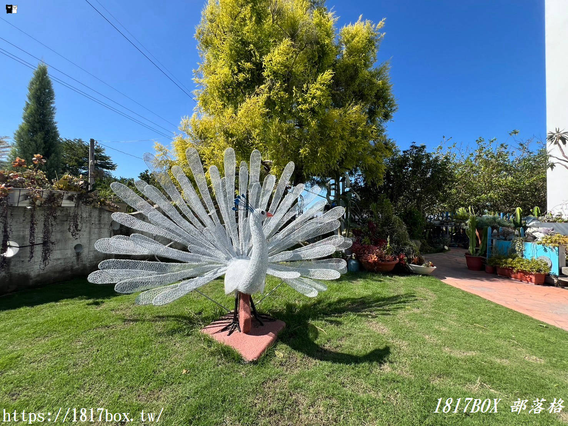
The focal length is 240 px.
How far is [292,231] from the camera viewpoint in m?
2.68

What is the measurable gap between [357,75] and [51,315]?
859 centimetres

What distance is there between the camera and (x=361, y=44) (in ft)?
22.9

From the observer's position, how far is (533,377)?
2082 mm

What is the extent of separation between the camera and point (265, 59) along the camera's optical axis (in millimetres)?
5637

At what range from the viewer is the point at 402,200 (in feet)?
34.5

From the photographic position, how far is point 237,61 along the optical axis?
6.08 metres

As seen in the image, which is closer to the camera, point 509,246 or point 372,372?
point 372,372

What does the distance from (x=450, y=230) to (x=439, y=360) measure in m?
12.9

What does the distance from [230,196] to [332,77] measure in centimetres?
623

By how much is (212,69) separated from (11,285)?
610 centimetres

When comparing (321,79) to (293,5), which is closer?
(321,79)

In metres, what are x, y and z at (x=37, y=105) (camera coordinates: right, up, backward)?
(-15.18, 6.64, -14.52)

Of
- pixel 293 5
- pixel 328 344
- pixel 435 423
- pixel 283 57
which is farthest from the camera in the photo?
pixel 293 5

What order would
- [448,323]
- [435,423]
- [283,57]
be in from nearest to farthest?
[435,423]
[448,323]
[283,57]

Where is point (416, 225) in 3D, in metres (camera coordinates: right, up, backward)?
(5.17, -0.47, -9.20)

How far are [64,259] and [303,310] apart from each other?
14.9 ft

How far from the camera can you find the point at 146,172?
14.6 metres

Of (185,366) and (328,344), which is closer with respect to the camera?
(185,366)

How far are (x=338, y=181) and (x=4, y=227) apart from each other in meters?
7.52

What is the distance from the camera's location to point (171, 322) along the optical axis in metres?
2.82

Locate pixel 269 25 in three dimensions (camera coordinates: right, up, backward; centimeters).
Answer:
(-37, 472, -595)

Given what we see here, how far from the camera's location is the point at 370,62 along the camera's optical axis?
24.0 feet
